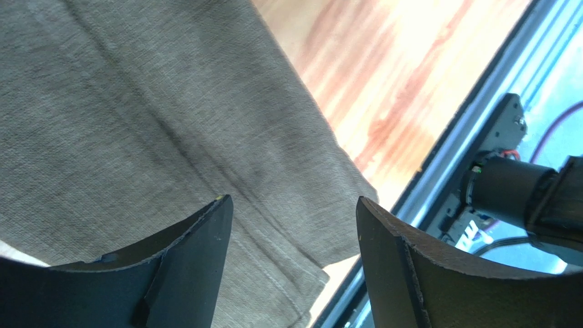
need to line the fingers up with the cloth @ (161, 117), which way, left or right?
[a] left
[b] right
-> [a] left
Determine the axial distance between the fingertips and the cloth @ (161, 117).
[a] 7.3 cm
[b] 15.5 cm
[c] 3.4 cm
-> [c] 3.4 cm
